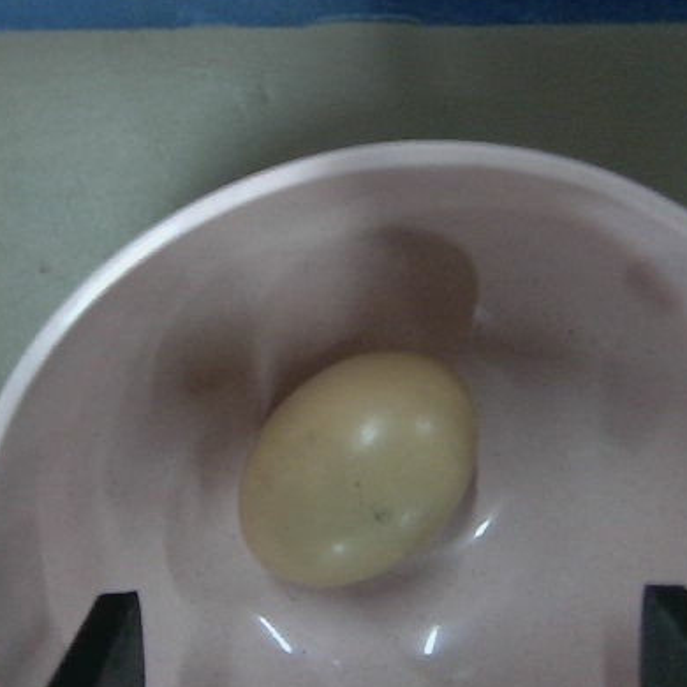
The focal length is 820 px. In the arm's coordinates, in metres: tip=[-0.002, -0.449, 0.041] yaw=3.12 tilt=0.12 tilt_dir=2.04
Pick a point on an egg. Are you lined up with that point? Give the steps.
Egg: pixel (358, 464)
Spot straight below the gripper: (377, 575)
Error right in the picture ~ -0.004 m
Error up in the picture ~ 0.026 m
Picture right, in the arm's axes = (cos(yaw), sin(yaw)) = (cos(3.12), sin(3.12)) = (-1.000, 0.022)
Picture up, in the arm's axes = (-sin(yaw), cos(yaw)) = (-0.022, -1.000)
Move = error right * picture right + error up * picture up = -0.004 * (-1.000, 0.022) + 0.026 * (-0.022, -1.000) = (0.003, -0.026) m
Target = tip + move = (-0.002, -0.449) + (0.003, -0.026) = (0.001, -0.475) m
Length of the move = sqrt(0.003**2 + (-0.026)**2) = 0.026 m
Lined up (within 0.02 m)? 0.026 >= 0.02, so no
